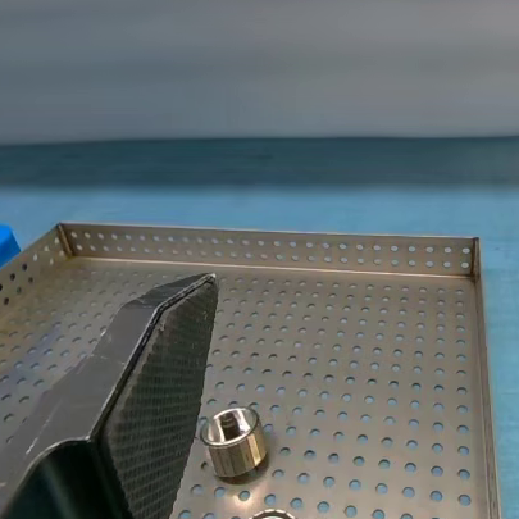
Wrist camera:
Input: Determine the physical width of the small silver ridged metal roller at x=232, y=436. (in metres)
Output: 0.030 metres
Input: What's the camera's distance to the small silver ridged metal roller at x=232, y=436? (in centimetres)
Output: 28.3 centimetres
